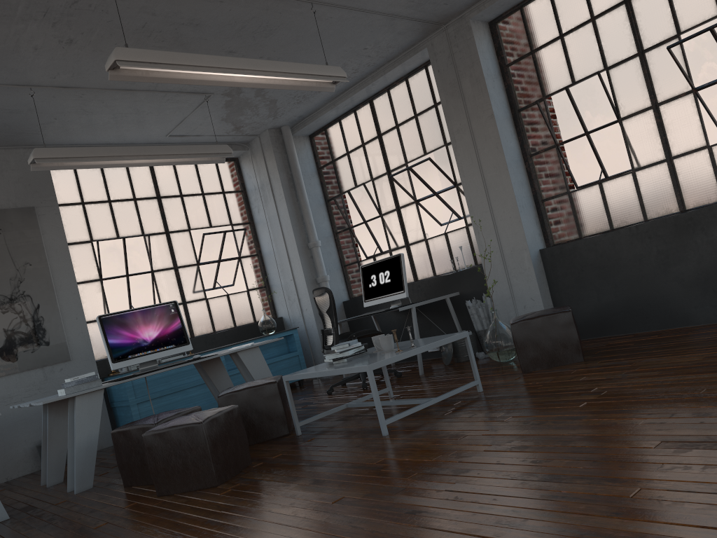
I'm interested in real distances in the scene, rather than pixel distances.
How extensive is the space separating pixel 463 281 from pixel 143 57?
3973 mm

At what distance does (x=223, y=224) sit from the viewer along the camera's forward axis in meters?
8.24

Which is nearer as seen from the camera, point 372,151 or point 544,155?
point 544,155

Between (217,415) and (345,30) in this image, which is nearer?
(217,415)

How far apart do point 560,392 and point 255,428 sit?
2187 mm

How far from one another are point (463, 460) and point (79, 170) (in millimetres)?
6051

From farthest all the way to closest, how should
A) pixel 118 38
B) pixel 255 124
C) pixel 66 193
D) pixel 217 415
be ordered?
pixel 255 124, pixel 66 193, pixel 118 38, pixel 217 415

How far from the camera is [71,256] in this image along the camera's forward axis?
693 centimetres

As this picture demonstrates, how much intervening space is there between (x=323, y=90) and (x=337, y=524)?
358cm

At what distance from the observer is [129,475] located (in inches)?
164

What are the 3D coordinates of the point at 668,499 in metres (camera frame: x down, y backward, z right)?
(0.67, -1.94, 0.97)

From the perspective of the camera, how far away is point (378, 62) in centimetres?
662

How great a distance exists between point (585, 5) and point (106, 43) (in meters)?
3.98

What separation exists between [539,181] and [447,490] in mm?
4119

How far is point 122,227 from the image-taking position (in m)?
7.36

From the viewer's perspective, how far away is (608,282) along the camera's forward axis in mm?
5449

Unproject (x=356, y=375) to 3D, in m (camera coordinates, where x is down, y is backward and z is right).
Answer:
(0.91, -6.36, -0.02)

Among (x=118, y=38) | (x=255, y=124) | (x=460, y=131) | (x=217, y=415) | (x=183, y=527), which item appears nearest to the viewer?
(x=183, y=527)

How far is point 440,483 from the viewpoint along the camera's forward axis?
2.65m

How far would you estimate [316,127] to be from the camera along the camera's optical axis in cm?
807

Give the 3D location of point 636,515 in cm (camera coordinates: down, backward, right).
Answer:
(70, -188, 84)

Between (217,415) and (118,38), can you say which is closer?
(217,415)

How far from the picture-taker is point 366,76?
6922 mm
